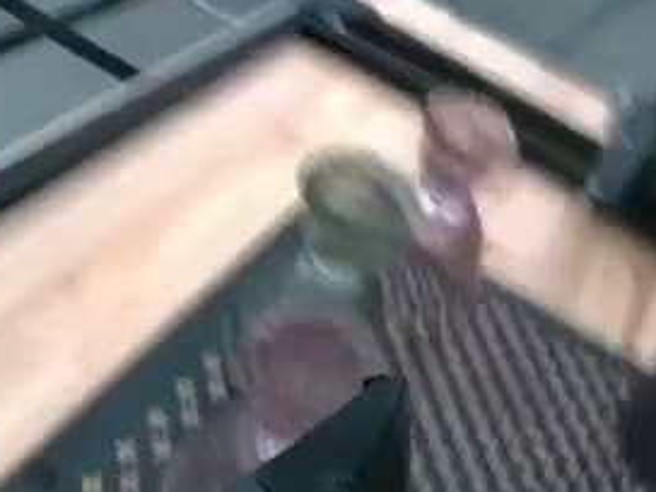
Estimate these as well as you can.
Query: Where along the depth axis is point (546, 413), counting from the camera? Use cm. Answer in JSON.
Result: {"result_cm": 32.7}
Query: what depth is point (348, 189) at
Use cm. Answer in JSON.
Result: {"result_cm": 26.3}
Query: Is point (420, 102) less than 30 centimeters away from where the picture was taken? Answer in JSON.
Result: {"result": false}
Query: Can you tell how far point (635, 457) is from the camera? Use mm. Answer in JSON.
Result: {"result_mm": 318}
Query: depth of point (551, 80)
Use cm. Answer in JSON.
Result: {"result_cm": 81.5}
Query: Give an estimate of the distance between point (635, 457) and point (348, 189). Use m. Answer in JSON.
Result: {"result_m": 0.175}
